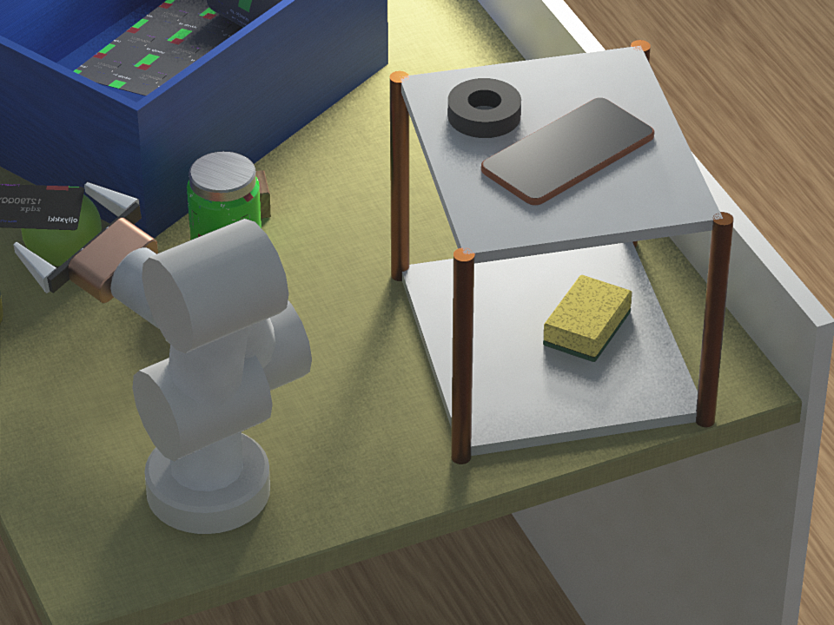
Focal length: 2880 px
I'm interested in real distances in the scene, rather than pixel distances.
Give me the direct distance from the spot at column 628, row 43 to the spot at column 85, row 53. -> 1.43 m
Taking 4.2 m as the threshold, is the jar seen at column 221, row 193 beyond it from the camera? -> No
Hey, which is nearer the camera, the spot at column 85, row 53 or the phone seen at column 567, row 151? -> The phone seen at column 567, row 151
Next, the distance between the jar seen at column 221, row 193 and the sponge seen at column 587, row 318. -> 0.39 m
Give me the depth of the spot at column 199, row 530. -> 2.64 m
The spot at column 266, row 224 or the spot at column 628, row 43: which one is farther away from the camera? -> The spot at column 628, row 43
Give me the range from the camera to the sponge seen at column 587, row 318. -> 2.82 m
